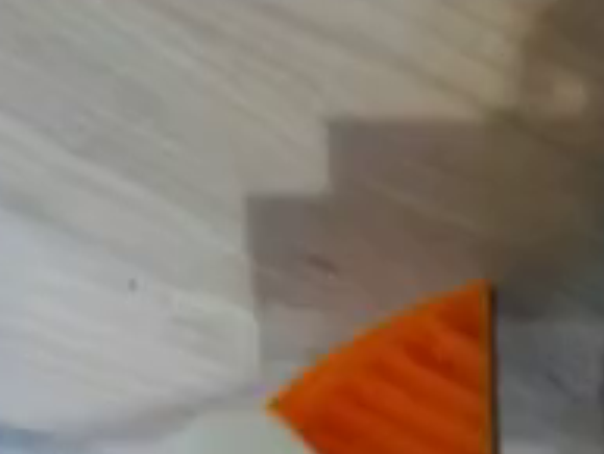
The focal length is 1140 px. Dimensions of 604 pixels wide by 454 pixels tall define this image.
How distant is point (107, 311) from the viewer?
21.4 cm

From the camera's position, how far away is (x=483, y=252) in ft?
0.640

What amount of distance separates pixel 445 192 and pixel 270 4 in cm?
4.2

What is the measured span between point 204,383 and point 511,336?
2.32 inches

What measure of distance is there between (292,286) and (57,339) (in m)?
0.046

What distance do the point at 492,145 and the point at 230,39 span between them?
45mm

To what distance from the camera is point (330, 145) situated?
7.49 inches

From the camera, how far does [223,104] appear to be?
0.623ft

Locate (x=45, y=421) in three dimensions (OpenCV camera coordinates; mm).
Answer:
(-48, 38, 230)

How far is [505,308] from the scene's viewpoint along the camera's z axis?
200 mm

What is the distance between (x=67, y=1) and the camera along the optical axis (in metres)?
0.186

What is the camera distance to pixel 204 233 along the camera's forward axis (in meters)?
0.203

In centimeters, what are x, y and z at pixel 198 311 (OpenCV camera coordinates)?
(-1.8, 1.5, 21.1)

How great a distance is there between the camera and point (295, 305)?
0.680 ft

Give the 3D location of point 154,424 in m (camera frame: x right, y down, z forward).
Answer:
(-0.028, 0.038, 0.226)

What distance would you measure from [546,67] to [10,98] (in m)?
0.086

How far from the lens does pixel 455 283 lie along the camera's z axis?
200 millimetres
